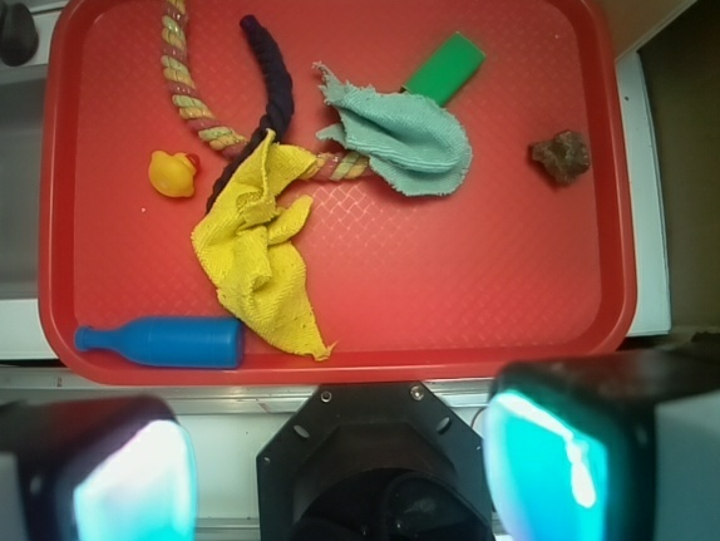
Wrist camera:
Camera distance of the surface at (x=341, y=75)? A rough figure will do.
about 29 centimetres

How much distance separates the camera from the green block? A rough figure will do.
about 29 centimetres

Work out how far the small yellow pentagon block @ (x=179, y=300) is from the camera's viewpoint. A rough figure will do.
no small yellow pentagon block in view

